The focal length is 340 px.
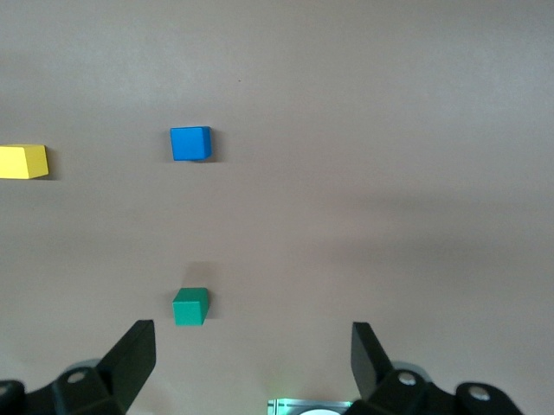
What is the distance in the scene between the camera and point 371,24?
1.649 feet

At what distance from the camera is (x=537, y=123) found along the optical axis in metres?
0.536

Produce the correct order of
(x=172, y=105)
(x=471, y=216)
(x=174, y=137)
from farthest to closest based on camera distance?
(x=471, y=216) → (x=172, y=105) → (x=174, y=137)

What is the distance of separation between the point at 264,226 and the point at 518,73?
473 mm

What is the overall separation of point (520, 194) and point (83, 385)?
0.668 metres

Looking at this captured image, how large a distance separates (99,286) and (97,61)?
398mm

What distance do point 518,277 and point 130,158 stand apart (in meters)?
0.723

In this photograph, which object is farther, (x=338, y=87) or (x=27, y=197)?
(x=27, y=197)

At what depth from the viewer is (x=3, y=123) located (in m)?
0.550

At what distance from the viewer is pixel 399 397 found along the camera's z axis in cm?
9.7

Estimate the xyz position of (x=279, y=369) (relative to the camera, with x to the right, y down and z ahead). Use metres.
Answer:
(0.000, 0.324, 0.672)

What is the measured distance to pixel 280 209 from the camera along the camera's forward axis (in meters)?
0.583

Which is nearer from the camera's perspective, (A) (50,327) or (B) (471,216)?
(B) (471,216)

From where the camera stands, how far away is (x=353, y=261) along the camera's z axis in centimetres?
60.6

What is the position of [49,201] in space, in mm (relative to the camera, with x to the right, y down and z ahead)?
(-405, -14, 586)

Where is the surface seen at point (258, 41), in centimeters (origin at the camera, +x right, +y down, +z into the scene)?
(-3.2, -25.8, 51.2)

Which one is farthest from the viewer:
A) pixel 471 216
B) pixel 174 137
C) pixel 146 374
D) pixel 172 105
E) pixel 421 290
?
pixel 421 290

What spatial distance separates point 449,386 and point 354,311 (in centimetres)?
26.7

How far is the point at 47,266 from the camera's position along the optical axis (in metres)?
0.620

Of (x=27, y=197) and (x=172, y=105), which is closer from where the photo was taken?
(x=172, y=105)

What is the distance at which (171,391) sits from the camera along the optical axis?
69.2 centimetres

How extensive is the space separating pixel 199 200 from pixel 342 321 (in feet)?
1.153

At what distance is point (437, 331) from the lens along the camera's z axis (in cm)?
64.1
